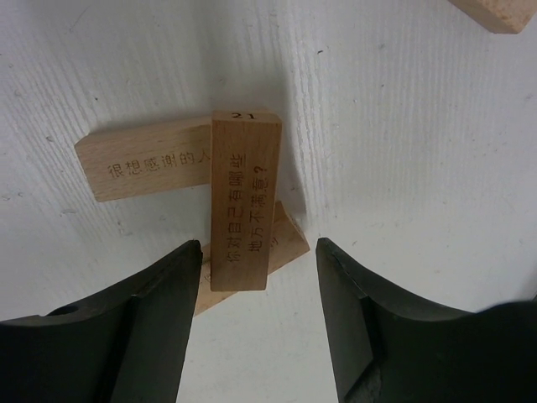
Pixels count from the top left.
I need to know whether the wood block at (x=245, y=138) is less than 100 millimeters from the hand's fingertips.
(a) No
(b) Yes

(b)

